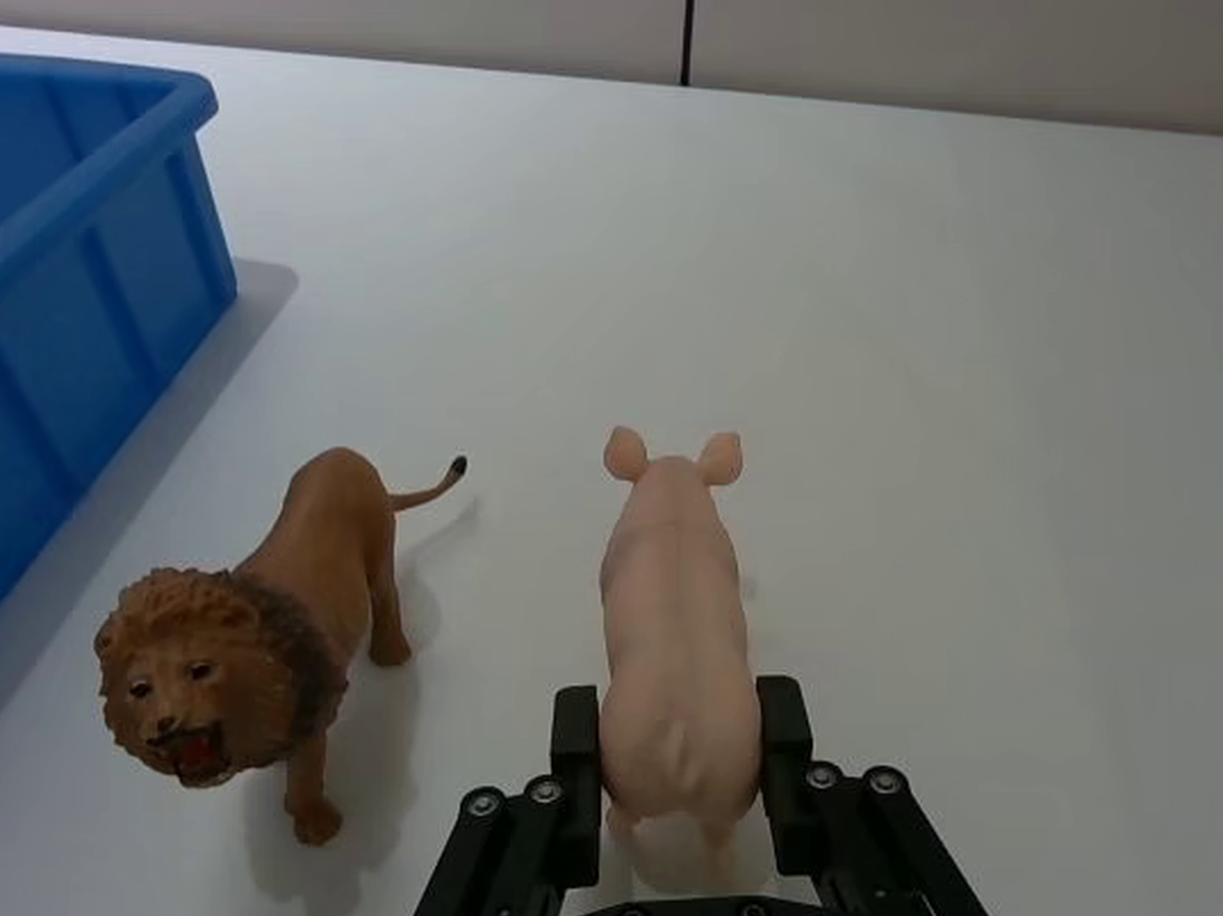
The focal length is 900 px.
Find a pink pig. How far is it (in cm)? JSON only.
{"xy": [668, 623], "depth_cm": 16.6}
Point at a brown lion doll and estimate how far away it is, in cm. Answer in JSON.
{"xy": [249, 645], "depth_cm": 14.4}
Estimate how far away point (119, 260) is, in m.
0.247
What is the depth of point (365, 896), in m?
0.176
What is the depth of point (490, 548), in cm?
24.5
